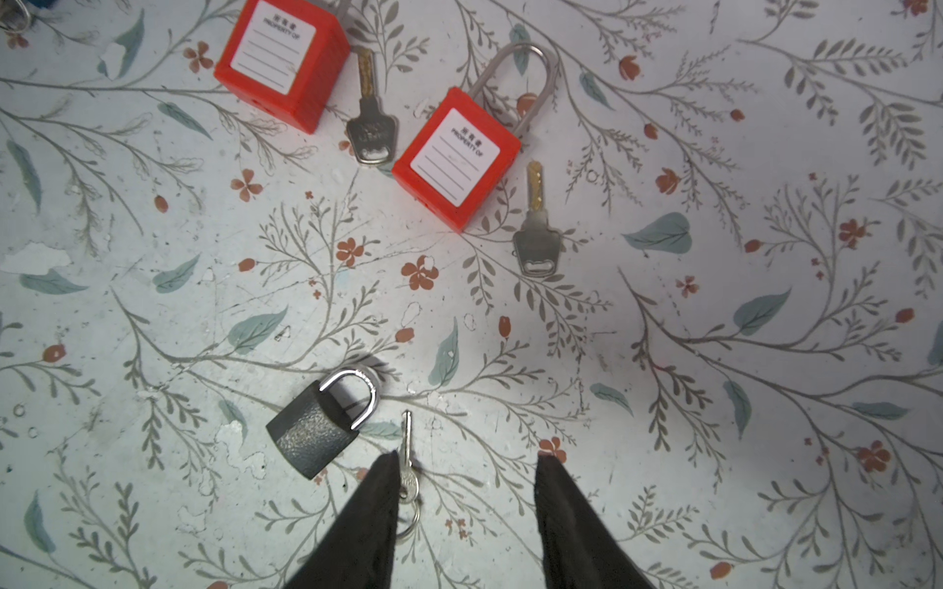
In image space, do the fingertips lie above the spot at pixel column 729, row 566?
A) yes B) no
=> A
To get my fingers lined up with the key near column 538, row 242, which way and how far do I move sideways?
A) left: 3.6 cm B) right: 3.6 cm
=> B
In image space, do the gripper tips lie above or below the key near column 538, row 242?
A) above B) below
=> B
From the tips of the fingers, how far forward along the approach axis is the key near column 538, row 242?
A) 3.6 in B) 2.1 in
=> A
